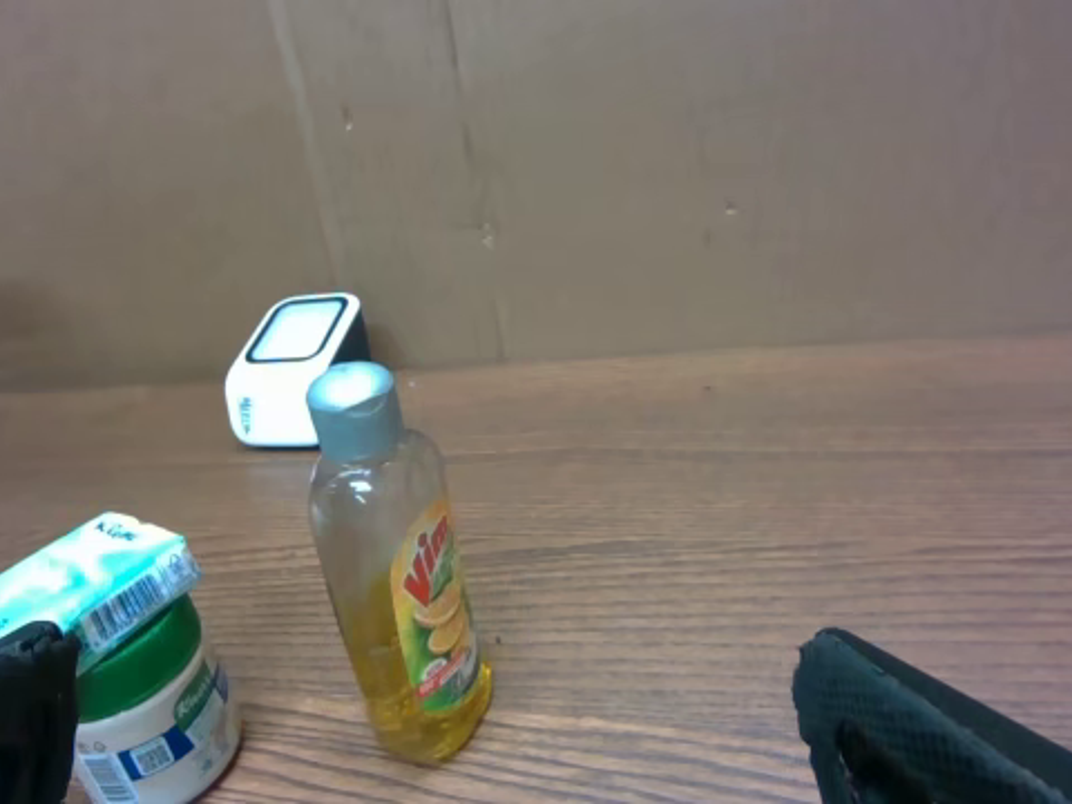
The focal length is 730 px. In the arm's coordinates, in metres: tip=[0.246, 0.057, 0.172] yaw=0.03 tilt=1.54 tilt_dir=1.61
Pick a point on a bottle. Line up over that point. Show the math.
Bottle: pixel (383, 528)
Spot straight below the gripper: below the picture
Gap right in the picture ~ -0.039 m
Gap up in the picture ~ 0.137 m
Picture right, in the arm's axes = (cos(yaw), sin(yaw)) = (cos(0.03), sin(0.03)) = (1.000, 0.030)
Picture up, in the arm's axes = (-sin(yaw), cos(yaw)) = (-0.030, 1.000)
Move = gap right * picture right + gap up * picture up = -0.039 * (1.000, 0.030) + 0.137 * (-0.030, 1.000) = (-0.043, 0.136) m
Target = tip + move = (0.246, 0.057) + (-0.043, 0.136) = (0.203, 0.193) m
Length of the move = sqrt((-0.043)**2 + 0.136**2) = 0.143 m
Lined up before moving (within 0.02 m)? 0.143 >= 0.02, so no
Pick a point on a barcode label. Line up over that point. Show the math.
Barcode label: pixel (99, 771)
Spot straight below the gripper: below the picture
Gap right in the picture ~ -0.167 m
Gap up in the picture ~ 0.113 m
Picture right, in the arm's axes = (cos(yaw), sin(yaw)) = (cos(0.03), sin(0.03)) = (1.000, 0.030)
Picture up, in the arm's axes = (-sin(yaw), cos(yaw)) = (-0.030, 1.000)
Move = gap right * picture right + gap up * picture up = -0.167 * (1.000, 0.030) + 0.113 * (-0.030, 1.000) = (-0.170, 0.108) m
Target = tip + move = (0.246, 0.057) + (-0.170, 0.108) = (0.076, 0.165) m
Length of the move = sqrt((-0.170)**2 + 0.108**2) = 0.201 m
Lined up before moving (within 0.02 m)? 0.201 >= 0.02, so no
